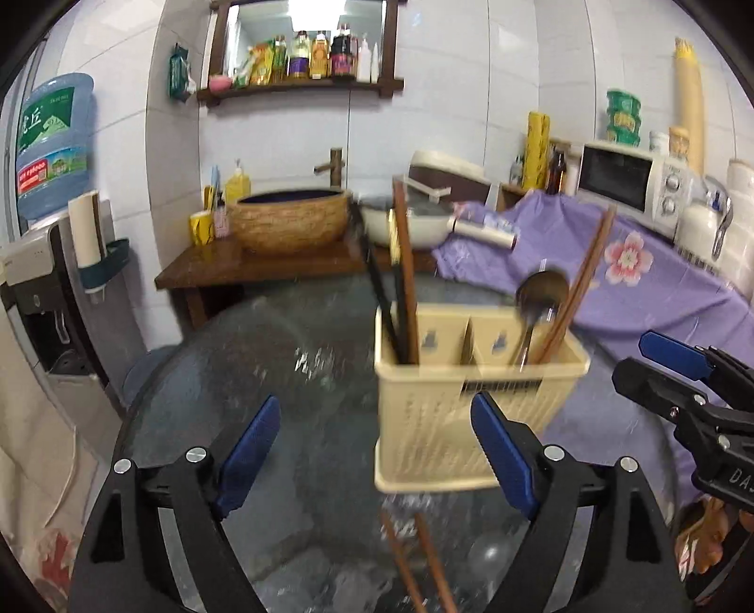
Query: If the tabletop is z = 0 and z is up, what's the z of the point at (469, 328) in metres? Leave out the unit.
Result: 0.148
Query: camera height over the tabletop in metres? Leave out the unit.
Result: 0.262
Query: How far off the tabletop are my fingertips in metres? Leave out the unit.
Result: 0.164
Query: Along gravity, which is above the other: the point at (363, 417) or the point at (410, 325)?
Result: point at (410, 325)
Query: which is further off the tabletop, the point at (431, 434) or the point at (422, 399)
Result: point at (422, 399)
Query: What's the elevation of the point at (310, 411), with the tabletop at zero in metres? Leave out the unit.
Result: 0.000
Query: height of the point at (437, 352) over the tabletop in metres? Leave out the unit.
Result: 0.124
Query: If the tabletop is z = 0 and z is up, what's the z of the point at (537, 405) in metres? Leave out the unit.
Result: 0.129
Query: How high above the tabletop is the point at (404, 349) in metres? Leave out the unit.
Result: 0.136
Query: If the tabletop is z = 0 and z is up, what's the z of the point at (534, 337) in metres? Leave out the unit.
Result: 0.146
